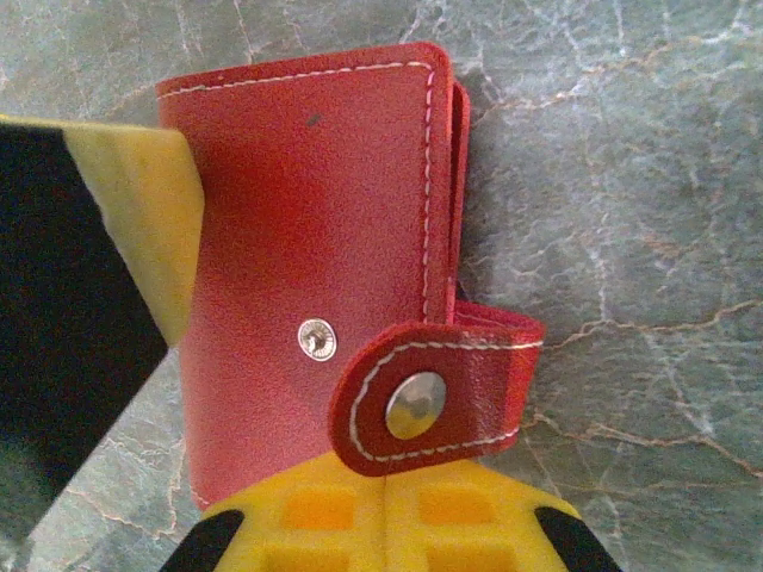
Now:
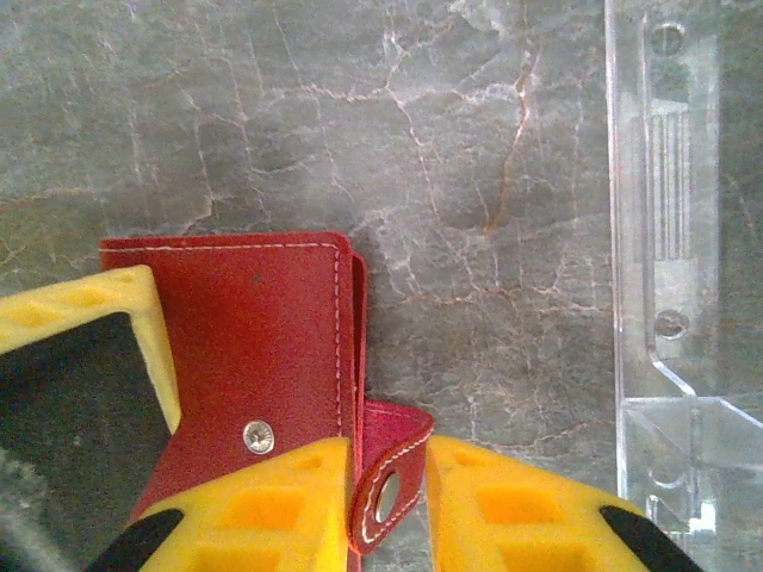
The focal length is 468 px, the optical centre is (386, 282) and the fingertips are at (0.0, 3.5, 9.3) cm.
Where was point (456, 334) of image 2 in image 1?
[558, 151]
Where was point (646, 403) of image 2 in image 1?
out of view
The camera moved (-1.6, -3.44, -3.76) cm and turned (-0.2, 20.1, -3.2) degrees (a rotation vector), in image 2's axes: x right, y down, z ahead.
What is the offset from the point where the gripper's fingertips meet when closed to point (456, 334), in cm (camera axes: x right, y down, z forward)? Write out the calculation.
In image 1: (558, 151)
Lens distortion: small
Corrected for the turn = (558, 151) rotated by (0.2, -20.1, 3.2) degrees = (393, 162)
Disparity in y = 162 - 334 = -172 px
Pixels from centre = 162 - 282 = -120 px
Depth = (focal length * move down - pixels from centre * move ahead) / disparity = (468 * (-3.44) - (-120) * (-3.76)) / (-172) = (-1609.92 - 451.2) / (-172) = -2061.12 / (-172) = 12.0 cm
Right of the camera = (x - centre x) * depth / focal length = (456 - 386) * 12.0 / 468 = 1.8 cm
Down from the camera = (y - centre y) * depth / focal length = (334 - 282) * 12.0 / 468 = 1.3 cm
From the fingertips = (right, down, depth) - fingertips = (1.8, 1.3, 12.0) - (0.0, 3.5, 9.3) = (1.8, -2.2, 2.7) cm
Between the fingers? no
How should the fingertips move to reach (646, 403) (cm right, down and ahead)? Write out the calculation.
In image 1: out of view, so can't triangulate
Depth by eye: about 11.2 cm
Right of the camera = (x - centre x) * depth / focal length = (646 - 386) * 11.2 / 468 = 6.2 cm
Down from the camera = (y - centre y) * depth / focal length = (403 - 282) * 11.2 / 468 = 2.9 cm
From the fingertips = (right, down, depth) - fingertips = (6.2, 2.9, 11.2) - (0.0, 3.5, 9.3) = (6.2, -0.6, 1.9) cm
Between the fingers? no
